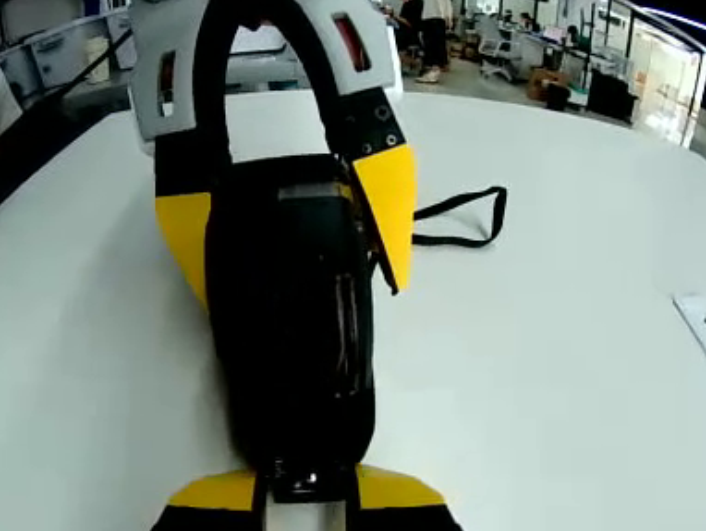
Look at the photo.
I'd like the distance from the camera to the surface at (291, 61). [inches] 36.5 in
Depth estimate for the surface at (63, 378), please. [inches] 5.4 in
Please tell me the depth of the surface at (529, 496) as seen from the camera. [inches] 4.5 in
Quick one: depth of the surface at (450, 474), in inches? 4.8 in
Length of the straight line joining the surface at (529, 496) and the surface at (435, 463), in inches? 1.6 in
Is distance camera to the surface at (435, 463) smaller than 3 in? no
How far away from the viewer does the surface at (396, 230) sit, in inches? 5.1 in
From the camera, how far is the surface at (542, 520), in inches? 4.2 in
